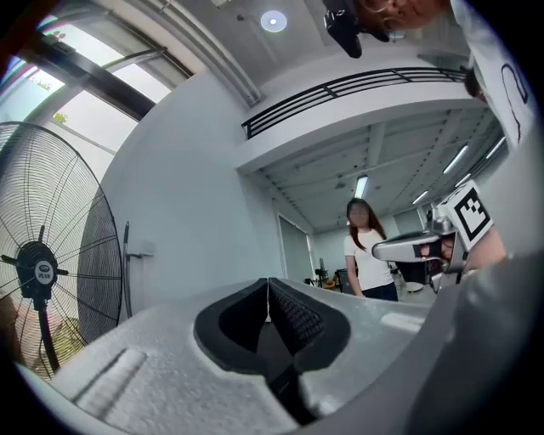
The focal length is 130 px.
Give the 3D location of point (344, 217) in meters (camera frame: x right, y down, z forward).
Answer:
(2.932, 0.086, 4.604)

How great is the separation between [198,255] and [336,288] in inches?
182.81

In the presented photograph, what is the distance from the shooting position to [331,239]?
4841 mm

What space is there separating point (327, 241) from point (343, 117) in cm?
462.6

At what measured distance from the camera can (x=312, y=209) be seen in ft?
12.624

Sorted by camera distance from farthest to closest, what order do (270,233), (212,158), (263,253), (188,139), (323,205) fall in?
(323,205), (270,233), (263,253), (212,158), (188,139)

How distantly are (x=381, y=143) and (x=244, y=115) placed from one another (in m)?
2.825

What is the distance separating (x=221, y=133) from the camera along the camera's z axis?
1.548 meters

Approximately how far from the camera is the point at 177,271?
2.229 feet

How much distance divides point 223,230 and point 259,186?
1223mm

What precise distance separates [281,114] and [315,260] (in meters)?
4.946

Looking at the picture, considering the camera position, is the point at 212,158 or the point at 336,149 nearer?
the point at 212,158

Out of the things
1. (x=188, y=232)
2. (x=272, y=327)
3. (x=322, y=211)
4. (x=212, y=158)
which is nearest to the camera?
(x=272, y=327)

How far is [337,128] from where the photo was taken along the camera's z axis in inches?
46.65

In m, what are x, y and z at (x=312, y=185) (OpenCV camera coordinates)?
(0.930, -0.659, 2.680)

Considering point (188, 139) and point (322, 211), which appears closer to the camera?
point (188, 139)

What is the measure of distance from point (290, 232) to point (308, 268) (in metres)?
1.851

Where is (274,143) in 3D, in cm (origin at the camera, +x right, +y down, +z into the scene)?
(5.4, -89.7, 145.6)

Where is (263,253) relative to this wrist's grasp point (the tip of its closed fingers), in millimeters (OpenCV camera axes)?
(-98, 460, 1580)

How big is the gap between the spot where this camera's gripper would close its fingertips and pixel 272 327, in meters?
0.544

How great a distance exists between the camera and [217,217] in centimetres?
114.4

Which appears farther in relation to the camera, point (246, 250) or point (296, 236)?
point (296, 236)

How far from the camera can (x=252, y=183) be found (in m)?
1.976

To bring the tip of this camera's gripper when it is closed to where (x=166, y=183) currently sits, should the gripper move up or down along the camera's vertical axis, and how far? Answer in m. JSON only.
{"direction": "up", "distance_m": 0.282}

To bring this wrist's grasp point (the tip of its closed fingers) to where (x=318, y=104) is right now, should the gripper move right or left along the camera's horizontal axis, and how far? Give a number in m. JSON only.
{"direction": "right", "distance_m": 0.723}

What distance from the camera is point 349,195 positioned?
10.485 ft

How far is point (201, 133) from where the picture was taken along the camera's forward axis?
1.183 meters
